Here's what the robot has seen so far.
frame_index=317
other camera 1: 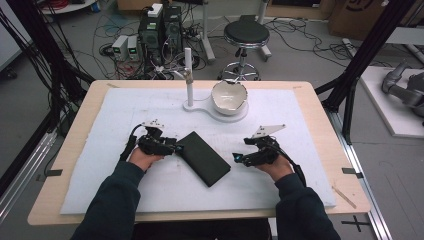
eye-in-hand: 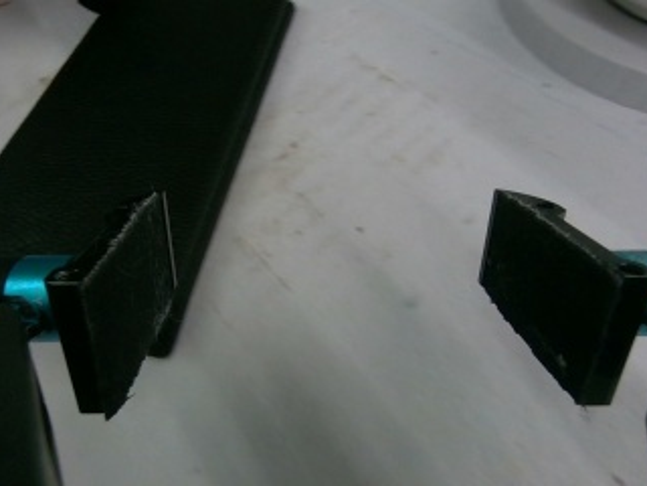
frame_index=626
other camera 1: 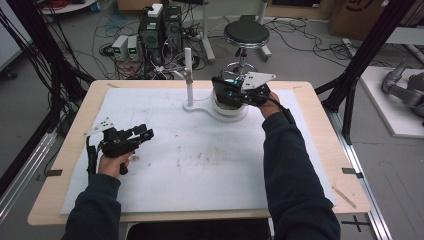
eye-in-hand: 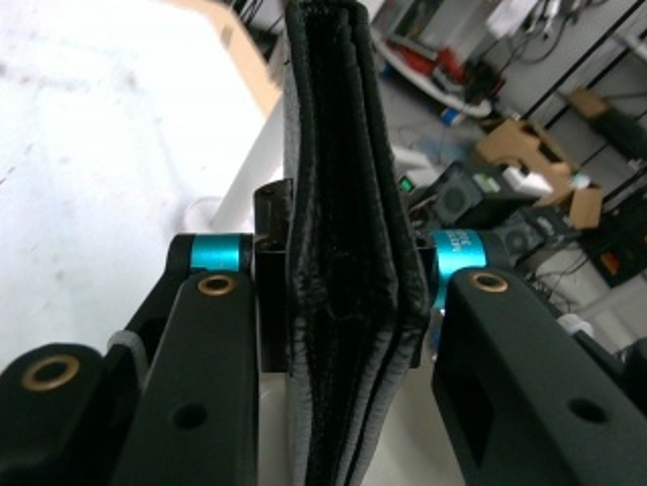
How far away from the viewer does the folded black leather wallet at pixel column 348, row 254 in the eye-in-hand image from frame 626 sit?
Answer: 7.4 centimeters
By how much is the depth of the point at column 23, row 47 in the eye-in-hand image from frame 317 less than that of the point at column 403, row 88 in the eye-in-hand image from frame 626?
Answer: 258.5 centimeters
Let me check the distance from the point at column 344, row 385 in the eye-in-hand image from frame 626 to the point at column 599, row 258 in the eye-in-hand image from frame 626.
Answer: 275.0 centimeters
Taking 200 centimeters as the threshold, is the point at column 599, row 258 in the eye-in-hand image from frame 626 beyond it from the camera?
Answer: Yes
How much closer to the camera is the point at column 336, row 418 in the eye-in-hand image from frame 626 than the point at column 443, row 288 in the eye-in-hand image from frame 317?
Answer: 6.7 centimeters
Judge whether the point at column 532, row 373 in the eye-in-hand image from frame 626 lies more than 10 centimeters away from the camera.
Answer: No
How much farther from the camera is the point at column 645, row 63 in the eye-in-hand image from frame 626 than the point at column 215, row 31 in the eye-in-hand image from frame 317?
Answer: 256.5 centimeters
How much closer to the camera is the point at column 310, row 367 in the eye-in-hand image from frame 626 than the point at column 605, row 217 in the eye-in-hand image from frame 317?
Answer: 8.3 centimeters
